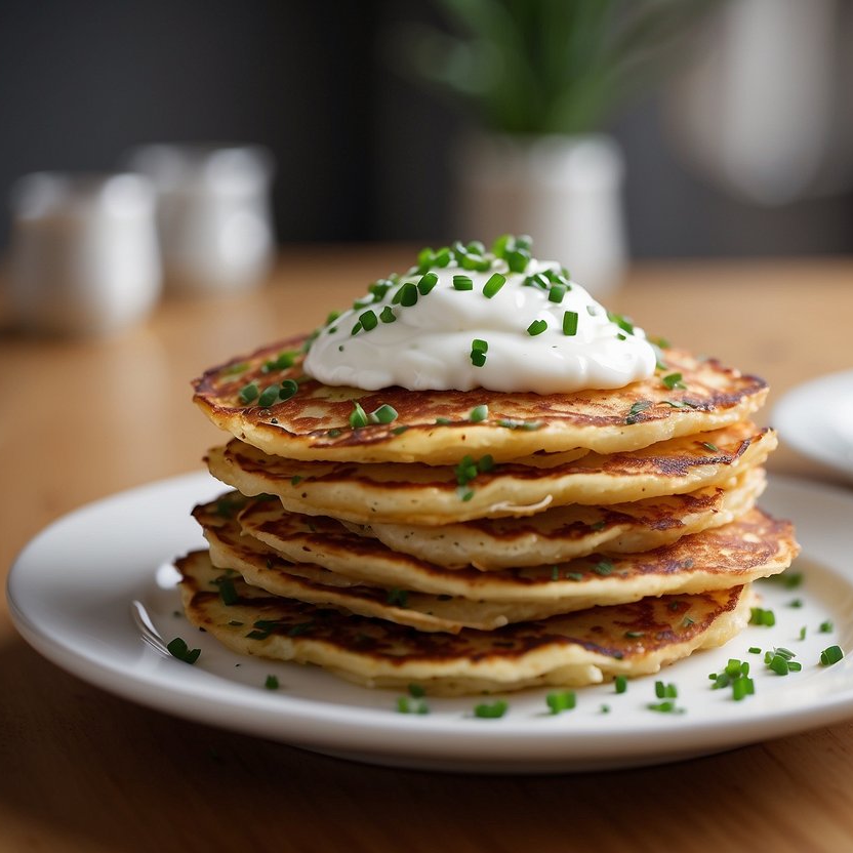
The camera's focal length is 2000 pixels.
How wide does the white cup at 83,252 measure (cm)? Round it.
About 7 cm

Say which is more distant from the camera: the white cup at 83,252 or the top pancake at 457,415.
The white cup

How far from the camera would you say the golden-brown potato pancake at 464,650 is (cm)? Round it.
About 41 cm

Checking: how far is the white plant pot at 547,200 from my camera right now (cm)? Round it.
About 103 cm

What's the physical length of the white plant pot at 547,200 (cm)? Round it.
About 10 cm

